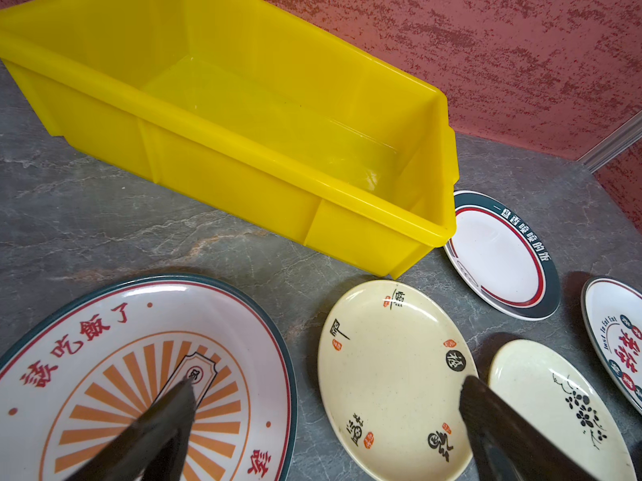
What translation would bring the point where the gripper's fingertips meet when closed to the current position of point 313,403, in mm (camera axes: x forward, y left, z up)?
(119, 7, -69)

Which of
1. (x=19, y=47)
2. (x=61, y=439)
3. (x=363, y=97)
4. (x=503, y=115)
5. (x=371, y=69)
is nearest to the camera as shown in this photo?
(x=61, y=439)

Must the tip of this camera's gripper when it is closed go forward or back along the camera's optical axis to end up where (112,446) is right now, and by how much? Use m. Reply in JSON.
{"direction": "back", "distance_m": 0.027}

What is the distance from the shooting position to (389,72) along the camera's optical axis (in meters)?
0.338

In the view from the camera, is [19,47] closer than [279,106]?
Yes

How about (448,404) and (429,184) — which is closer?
(448,404)

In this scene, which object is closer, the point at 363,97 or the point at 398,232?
the point at 398,232

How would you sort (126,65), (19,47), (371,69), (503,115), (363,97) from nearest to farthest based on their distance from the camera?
(19,47)
(126,65)
(371,69)
(363,97)
(503,115)

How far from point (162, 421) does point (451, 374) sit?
0.816ft

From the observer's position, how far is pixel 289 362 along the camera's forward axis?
0.676 ft

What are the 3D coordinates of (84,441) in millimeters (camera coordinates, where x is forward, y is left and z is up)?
(163, 139, -111)

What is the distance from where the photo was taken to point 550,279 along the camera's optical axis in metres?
0.354

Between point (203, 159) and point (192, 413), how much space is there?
0.582ft

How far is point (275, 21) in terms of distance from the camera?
0.330m

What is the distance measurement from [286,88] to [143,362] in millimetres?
349

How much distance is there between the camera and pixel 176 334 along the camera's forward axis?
0.205 metres

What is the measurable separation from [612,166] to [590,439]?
0.678 meters

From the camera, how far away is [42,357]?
173 mm

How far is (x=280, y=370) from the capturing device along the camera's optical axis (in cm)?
20.4

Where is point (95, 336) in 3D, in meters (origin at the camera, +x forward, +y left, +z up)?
(0.190, 0.154, -0.061)

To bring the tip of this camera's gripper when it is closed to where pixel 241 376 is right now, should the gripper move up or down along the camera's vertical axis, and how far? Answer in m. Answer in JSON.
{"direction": "down", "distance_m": 0.044}

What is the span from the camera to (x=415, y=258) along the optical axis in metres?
0.242

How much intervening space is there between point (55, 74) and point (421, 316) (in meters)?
0.344

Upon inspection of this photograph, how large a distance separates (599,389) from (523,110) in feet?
1.563

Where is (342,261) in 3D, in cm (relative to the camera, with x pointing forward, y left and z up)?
(28.6, -2.3, -2.1)

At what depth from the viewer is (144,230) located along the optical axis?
24.6 centimetres

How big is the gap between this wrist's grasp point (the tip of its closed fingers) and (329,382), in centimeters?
13.4
